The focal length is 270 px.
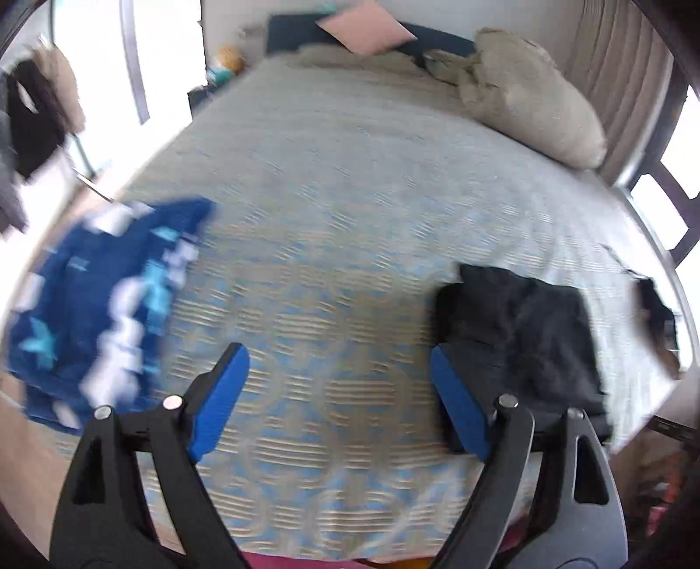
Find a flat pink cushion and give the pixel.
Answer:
(365, 32)

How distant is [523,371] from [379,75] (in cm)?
129.5

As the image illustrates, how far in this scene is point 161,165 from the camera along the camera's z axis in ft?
1.433

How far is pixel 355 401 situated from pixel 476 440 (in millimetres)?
182

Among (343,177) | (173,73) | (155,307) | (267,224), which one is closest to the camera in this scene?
(155,307)

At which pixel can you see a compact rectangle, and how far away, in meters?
(525, 332), 0.249 meters

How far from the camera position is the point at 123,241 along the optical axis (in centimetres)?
22.3

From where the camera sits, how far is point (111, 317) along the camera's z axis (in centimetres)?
17.9

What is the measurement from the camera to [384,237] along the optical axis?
0.360 m

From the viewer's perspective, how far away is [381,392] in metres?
0.241

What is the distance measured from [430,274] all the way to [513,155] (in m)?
0.638

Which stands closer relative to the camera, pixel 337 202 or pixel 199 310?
pixel 199 310

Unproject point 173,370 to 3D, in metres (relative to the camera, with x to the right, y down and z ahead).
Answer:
(-0.169, 0.094, 0.229)

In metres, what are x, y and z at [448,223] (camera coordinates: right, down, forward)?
(0.173, -0.086, 0.393)

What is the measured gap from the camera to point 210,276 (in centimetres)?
29.9

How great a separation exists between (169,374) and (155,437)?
218 mm

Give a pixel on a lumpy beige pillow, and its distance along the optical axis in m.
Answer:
(533, 101), 0.572 m

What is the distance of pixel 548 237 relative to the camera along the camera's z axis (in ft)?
1.364

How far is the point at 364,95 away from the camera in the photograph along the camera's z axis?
75.1 cm

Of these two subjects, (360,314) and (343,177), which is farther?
(343,177)
